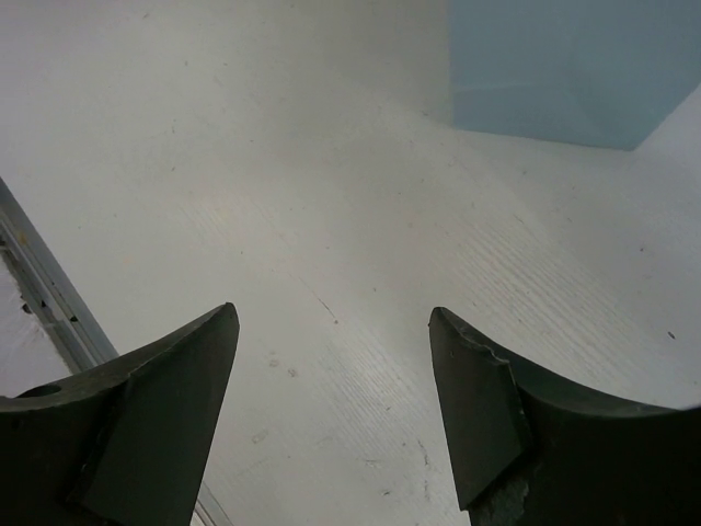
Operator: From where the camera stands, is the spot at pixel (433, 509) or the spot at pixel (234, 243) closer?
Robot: It looks like the spot at pixel (433, 509) is nearer.
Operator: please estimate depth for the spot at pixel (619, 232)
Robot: I'd say 0.255 m.
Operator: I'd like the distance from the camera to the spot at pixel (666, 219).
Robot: Maybe 0.249 m.
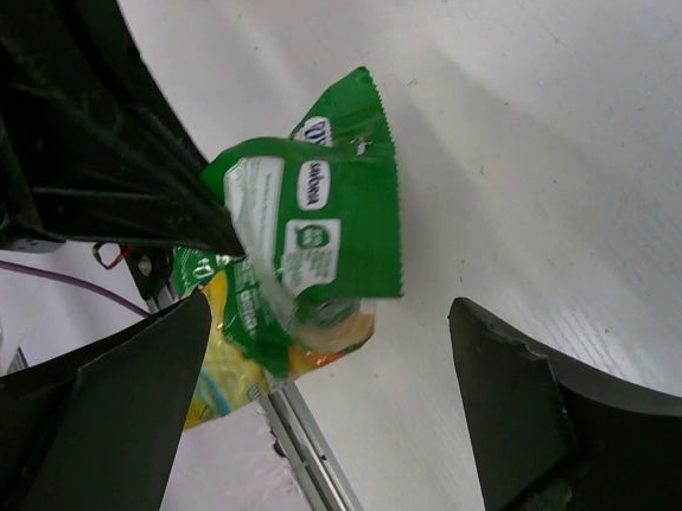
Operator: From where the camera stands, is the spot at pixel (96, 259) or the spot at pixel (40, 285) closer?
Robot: It looks like the spot at pixel (96, 259) is nearer.
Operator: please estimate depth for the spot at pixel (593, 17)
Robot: I'd say 0.201 m.
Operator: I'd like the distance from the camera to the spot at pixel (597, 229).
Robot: Maybe 0.205 m.
